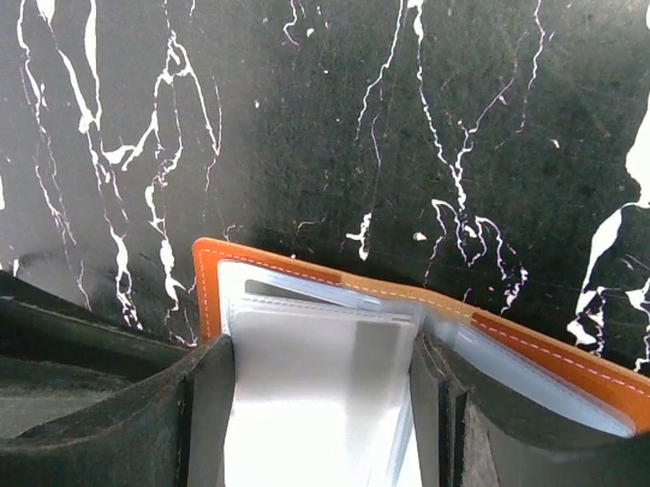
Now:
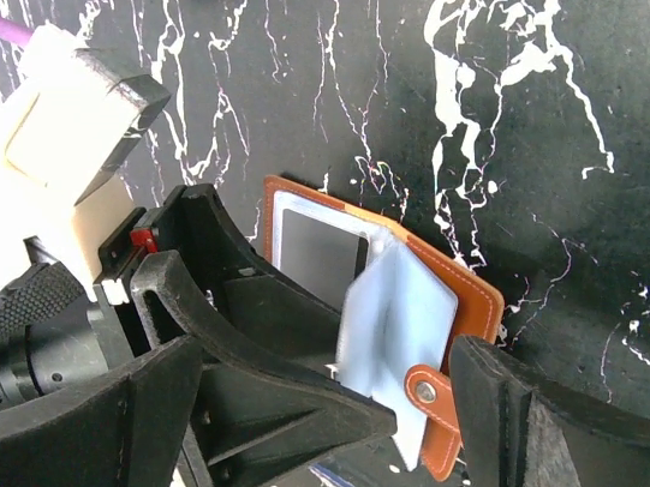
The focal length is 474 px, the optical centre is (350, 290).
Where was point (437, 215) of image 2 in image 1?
[576, 321]
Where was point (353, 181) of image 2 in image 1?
[420, 237]
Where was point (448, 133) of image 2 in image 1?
[643, 202]
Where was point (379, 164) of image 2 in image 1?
[478, 222]
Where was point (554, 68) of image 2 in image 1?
out of view
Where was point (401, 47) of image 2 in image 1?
[586, 27]
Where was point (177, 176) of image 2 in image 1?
[81, 161]
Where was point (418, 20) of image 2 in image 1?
out of view
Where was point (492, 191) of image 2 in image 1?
out of view
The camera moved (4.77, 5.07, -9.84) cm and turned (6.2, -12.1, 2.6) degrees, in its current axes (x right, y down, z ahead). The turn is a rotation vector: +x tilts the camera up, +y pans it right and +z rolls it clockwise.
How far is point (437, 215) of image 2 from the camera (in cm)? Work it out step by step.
Same point in image 1: (576, 321)
Lens distortion: small
Without the rotation = (576, 321) rotated by (-6.2, 12.1, -2.6) degrees = (722, 367)
Disparity in x = 722 - 437 = 285 px
Pixels from centre = 722 - 350 = 372 px
Depth = (focal length · move right - pixels from centre · move ahead) / disparity = (474 · 4.77 - 372 · (-9.84)) / 285 = (2260.98 - (-3660.48)) / 285 = 5921.46 / 285 = 20.8 cm
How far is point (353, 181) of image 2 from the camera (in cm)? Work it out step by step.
Same point in image 1: (420, 237)
Lens distortion: small
Without the rotation = (420, 237) rotated by (-6.2, 12.1, -2.6) degrees = (525, 282)
Disparity in x = 525 - 353 = 172 px
Pixels from centre = 525 - 350 = 175 px
Depth = (focal length · move right - pixels from centre · move ahead) / disparity = (474 · 4.77 - 175 · (-9.84)) / 172 = (2260.98 - (-1722)) / 172 = 3982.98 / 172 = 23.2 cm
